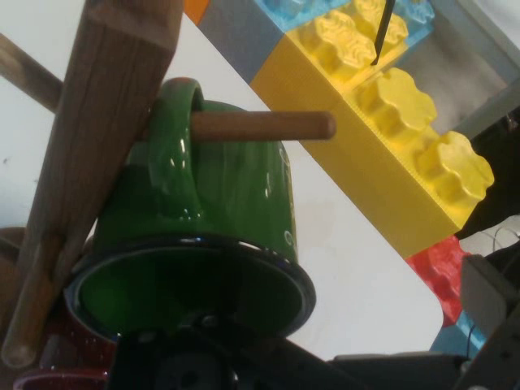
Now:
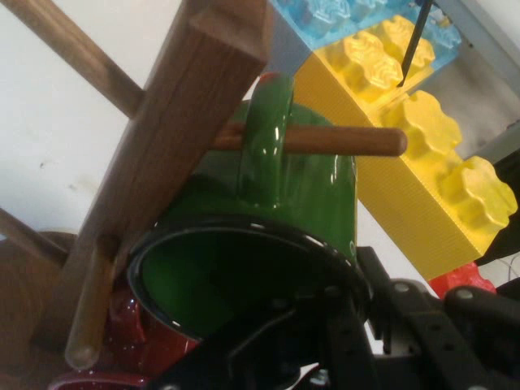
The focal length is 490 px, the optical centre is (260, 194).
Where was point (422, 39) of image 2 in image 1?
[394, 15]
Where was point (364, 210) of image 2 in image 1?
[338, 191]
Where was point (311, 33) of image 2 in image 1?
[282, 15]
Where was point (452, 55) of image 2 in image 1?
[427, 30]
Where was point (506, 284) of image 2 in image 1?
[491, 255]
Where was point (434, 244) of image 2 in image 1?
[413, 220]
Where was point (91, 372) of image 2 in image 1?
[53, 367]
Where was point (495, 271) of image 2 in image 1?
[478, 243]
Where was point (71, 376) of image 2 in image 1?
[33, 372]
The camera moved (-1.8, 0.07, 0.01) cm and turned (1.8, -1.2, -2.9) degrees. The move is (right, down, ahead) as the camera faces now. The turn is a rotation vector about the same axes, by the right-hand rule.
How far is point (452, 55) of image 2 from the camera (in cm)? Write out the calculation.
Same point in image 1: (427, 30)
Lens distortion: small
Without the rotation = (427, 30) rotated by (-1.8, 1.2, 2.9) degrees = (445, 55)
Parallax in x = 445 − 452 = -7 px, too small to triangulate
Depth by eye ≈ 111.3 cm
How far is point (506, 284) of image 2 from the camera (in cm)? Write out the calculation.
Same point in image 1: (491, 255)
Lens distortion: small
Without the rotation = (491, 255) rotated by (-1.8, 1.2, 2.9) degrees = (501, 283)
Parallax in x = 501 − 506 = -5 px, too small to triangulate
Depth by eye ≈ 105.4 cm
